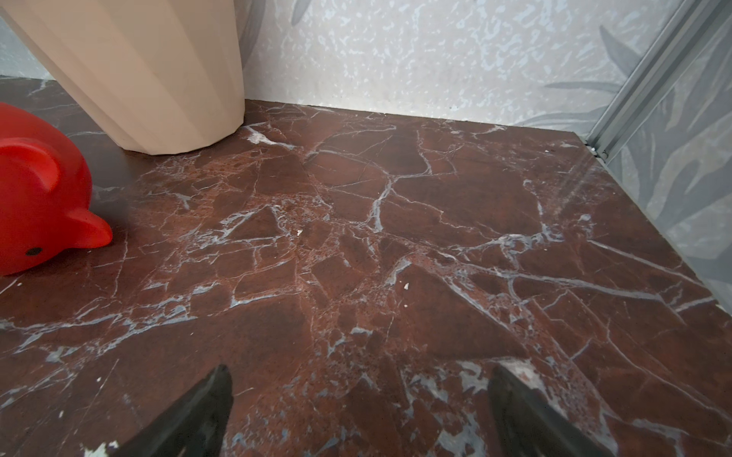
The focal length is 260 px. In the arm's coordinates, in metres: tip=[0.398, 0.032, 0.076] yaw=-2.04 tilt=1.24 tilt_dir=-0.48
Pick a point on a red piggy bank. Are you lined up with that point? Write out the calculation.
Red piggy bank: at (54, 157)
Going straight down, the gripper lands at: (354, 419)
Gap right in the image: about -0.196 m
Gap up in the image: about 0.115 m
Image right, in the arm's axes = (cos(yaw), sin(yaw)) = (cos(-2.04), sin(-2.04)) = (-0.452, -0.892)
Image up, in the arm's axes = (-sin(yaw), cos(yaw)) = (0.892, -0.452)
Move = gap right * image right + gap up * image up = -0.196 * (-0.452, -0.892) + 0.115 * (0.892, -0.452) = (0.191, 0.123) m
Goal = tip + move = (0.398, 0.032) + (0.191, 0.123) = (0.589, 0.155) m
Distance to move = sqrt(0.191^2 + 0.123^2) = 0.227 m
Lined up (within 0.02 m)? 0.227 >= 0.02, so no
